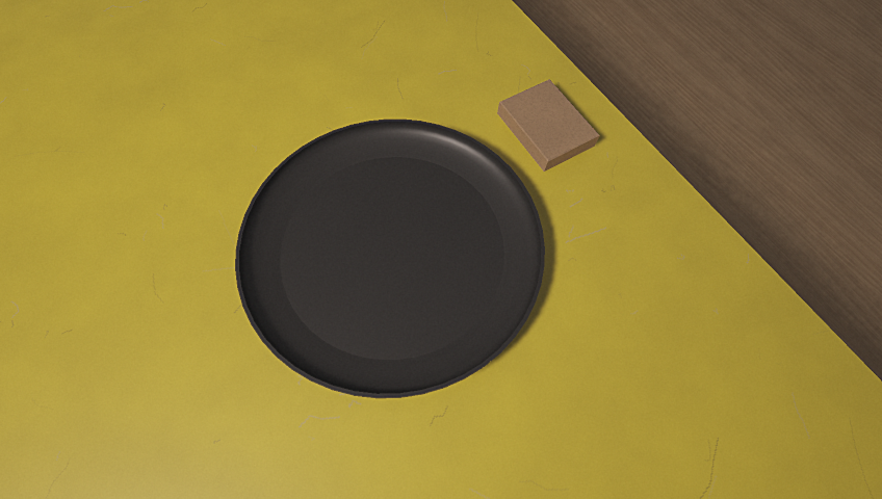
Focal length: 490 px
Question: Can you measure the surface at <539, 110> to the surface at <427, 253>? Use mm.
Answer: About 140 mm.

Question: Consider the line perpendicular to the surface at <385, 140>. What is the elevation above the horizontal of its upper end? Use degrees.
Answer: About 69°.

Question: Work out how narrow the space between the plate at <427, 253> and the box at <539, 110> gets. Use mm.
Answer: About 27 mm.

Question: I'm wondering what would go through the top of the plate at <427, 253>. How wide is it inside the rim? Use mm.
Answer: About 193 mm.

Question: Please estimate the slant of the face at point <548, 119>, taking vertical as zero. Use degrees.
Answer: About 90°.

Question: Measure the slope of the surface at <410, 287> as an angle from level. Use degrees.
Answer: About 0°.

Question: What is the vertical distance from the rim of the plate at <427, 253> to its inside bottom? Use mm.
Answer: About 13 mm.

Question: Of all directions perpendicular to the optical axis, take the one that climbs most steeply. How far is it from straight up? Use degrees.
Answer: About 65°.

